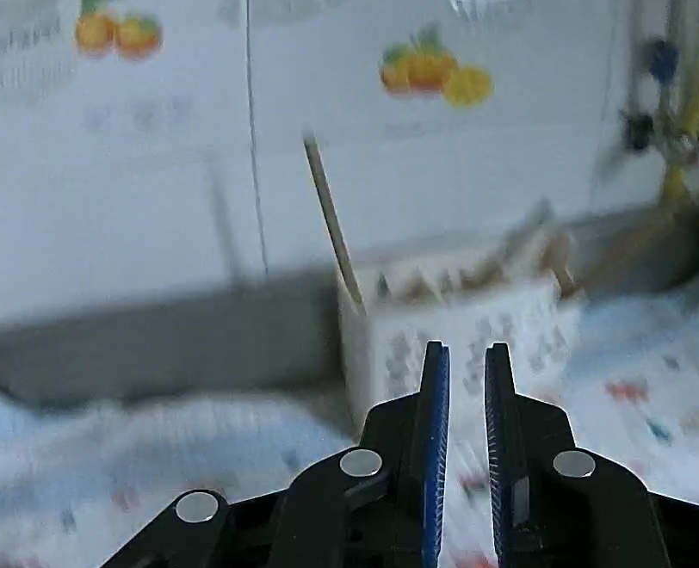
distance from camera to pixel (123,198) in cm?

approx. 36.8 cm

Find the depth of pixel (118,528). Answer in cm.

approx. 34.6 cm

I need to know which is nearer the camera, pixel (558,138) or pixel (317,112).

pixel (317,112)

